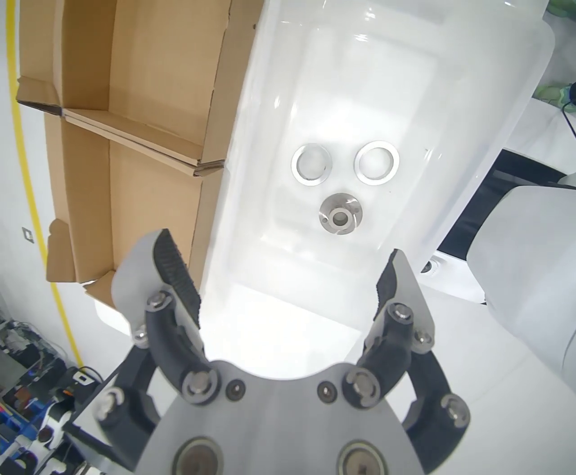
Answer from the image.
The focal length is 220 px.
- the silver flanged hub at pixel <340, 218> camera depth: 27.8 cm
- point <479, 29> camera depth: 18.1 cm
- point <271, 13> camera depth: 21.9 cm
- point <204, 187> camera depth: 26.2 cm
- point <396, 97> camera depth: 22.5 cm
- point <196, 71> camera depth: 25.8 cm
- point <92, 422> distance from viewpoint: 54.8 cm
